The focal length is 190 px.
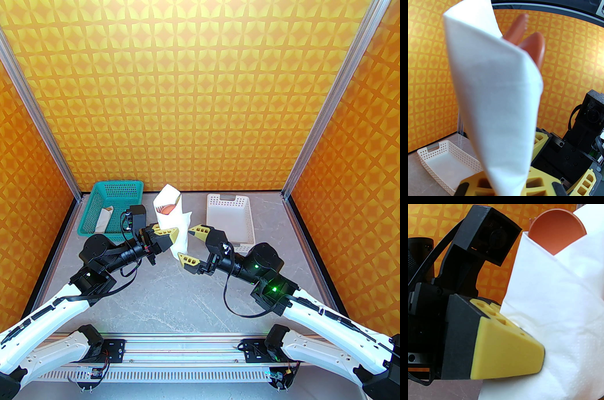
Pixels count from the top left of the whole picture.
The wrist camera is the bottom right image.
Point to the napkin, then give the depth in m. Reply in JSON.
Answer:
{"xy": [564, 331], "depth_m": 0.090}

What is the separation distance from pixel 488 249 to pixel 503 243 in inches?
0.66

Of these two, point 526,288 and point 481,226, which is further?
point 481,226

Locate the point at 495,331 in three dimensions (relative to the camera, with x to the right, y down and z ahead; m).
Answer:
(-0.005, 0.014, 0.090)

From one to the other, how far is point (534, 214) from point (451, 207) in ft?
1.11

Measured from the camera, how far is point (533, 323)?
10.2 cm

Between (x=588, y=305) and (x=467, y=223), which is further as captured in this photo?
(x=467, y=223)

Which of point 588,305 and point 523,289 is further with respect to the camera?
point 523,289

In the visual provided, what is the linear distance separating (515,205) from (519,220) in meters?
0.06

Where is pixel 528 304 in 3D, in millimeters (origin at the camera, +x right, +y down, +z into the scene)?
(12, 2, 107)

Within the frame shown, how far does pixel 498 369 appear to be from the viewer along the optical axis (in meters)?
0.09

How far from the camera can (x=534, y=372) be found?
9.2 cm

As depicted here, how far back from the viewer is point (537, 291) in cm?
10.4

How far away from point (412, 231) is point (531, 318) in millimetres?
624

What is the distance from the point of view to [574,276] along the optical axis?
92 mm

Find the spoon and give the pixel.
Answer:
(557, 230)

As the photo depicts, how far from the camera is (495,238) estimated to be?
16.6 centimetres

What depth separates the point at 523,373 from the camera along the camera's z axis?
0.300ft

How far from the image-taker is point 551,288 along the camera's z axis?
98mm
